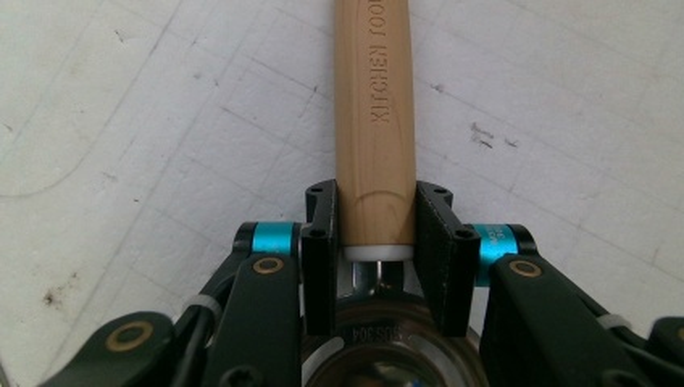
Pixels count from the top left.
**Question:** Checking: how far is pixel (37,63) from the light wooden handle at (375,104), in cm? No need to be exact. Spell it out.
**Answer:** twelve centimetres

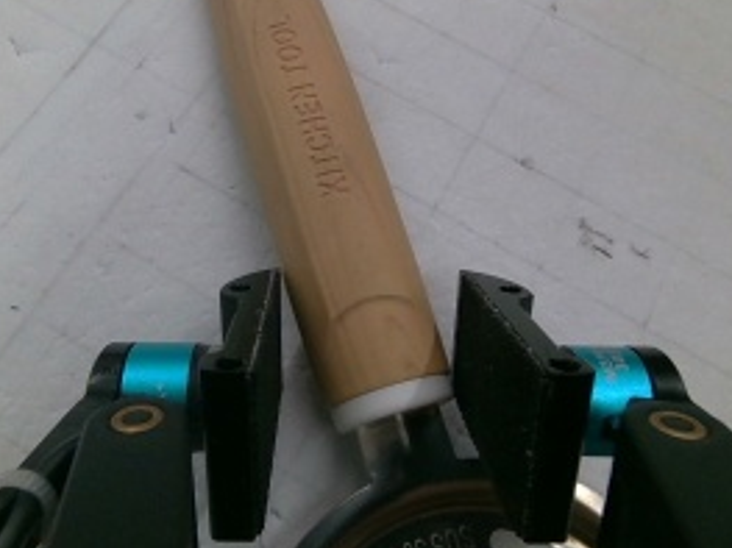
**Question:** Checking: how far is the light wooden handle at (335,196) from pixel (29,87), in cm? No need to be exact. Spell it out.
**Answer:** seven centimetres

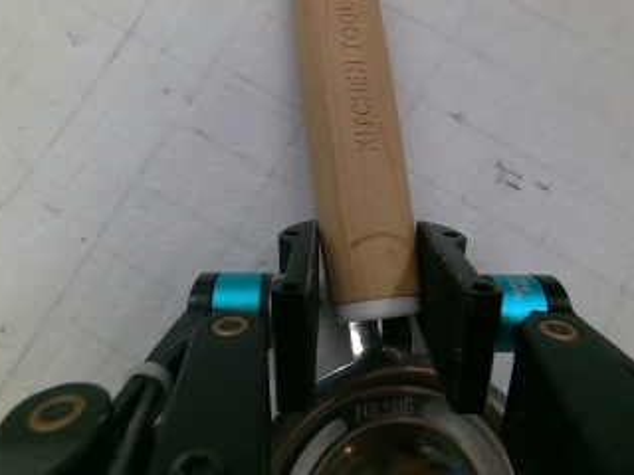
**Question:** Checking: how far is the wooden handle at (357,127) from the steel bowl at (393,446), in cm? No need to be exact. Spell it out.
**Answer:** seven centimetres

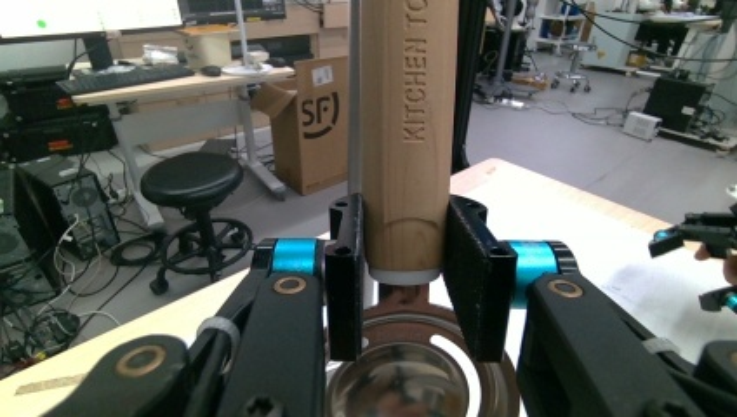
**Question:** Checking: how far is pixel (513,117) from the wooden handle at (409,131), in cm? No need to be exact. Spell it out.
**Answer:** three hundred fifty-two centimetres

